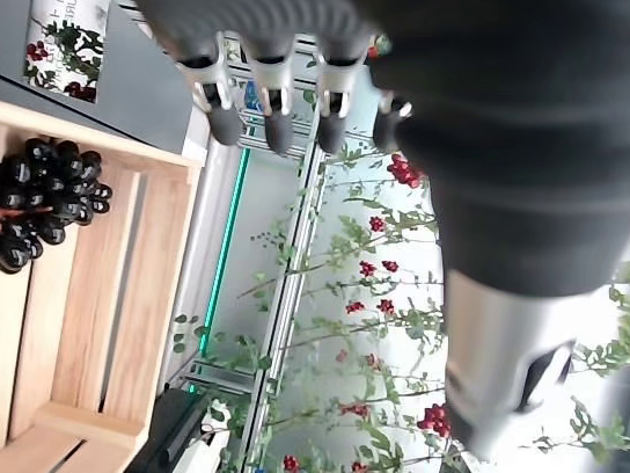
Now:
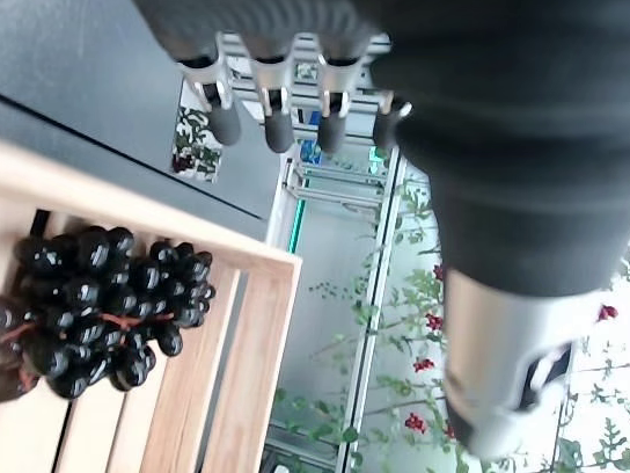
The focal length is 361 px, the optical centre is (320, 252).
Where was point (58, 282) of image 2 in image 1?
out of view
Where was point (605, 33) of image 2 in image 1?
on the gripper
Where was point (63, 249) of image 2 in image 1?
out of view
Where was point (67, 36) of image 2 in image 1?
out of view
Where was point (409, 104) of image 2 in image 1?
on the gripper
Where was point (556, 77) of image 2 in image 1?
on the gripper
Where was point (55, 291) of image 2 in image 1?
out of view
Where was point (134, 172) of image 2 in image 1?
out of view
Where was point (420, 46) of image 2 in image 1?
on the gripper
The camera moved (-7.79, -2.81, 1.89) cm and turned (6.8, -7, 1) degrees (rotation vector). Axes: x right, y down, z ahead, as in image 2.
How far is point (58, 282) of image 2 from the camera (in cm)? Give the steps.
Same point in image 1: out of view, so can't triangulate
Depth by eye ≈ 20.1 cm
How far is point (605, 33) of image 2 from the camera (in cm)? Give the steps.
Same point in image 1: it moves with the camera, so can't triangulate
Depth by eye ≈ 4.3 cm
